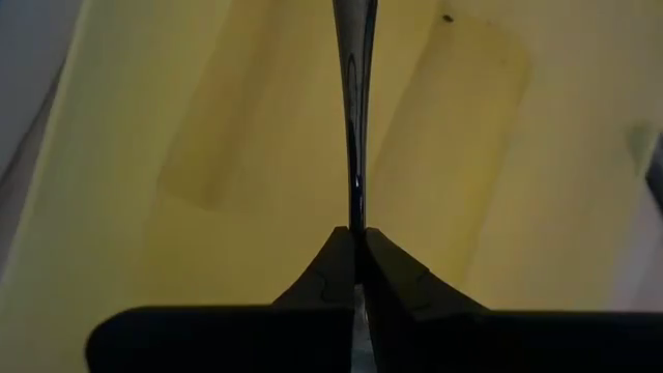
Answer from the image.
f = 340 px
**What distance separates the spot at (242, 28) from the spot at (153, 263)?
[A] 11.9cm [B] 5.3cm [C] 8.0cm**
A

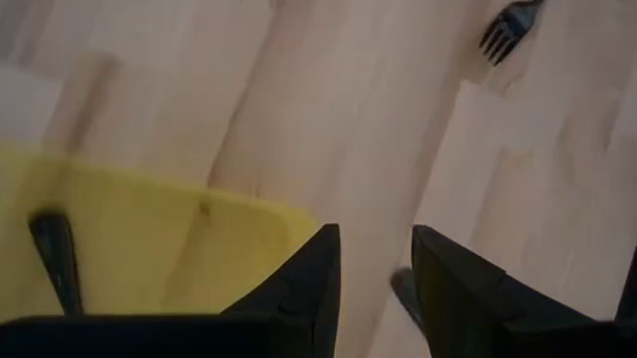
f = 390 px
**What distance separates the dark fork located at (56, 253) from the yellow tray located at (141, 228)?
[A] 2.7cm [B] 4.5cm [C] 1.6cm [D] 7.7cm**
B

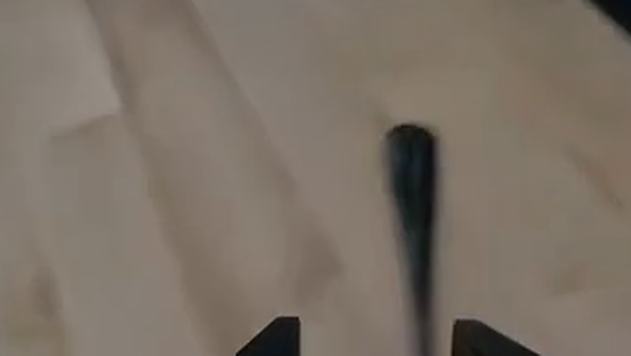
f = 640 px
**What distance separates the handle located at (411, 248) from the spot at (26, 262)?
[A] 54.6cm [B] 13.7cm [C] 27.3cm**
B

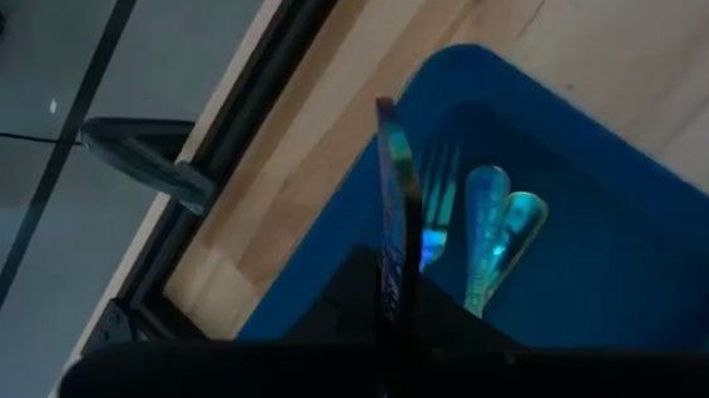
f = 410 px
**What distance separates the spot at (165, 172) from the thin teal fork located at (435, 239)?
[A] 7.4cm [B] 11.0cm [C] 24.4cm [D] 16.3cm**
D

